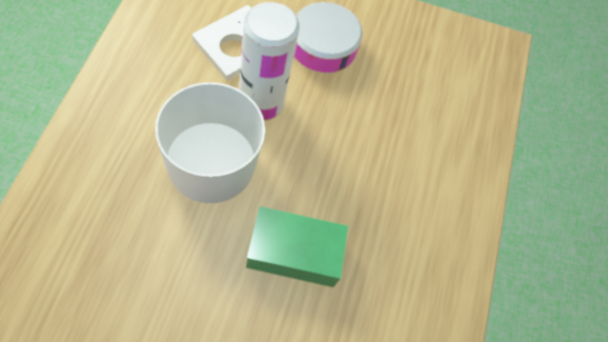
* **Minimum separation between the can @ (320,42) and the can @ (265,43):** 47 millimetres
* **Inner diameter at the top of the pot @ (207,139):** 103 millimetres
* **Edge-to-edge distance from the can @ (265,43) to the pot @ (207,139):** 19 millimetres
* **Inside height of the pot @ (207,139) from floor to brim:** 68 millimetres
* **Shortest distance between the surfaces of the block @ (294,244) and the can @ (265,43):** 119 millimetres
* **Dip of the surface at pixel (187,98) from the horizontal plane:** 87°
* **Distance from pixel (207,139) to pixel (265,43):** 140 millimetres
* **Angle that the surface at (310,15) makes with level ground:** 0°
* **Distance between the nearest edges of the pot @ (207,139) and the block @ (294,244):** 31 millimetres
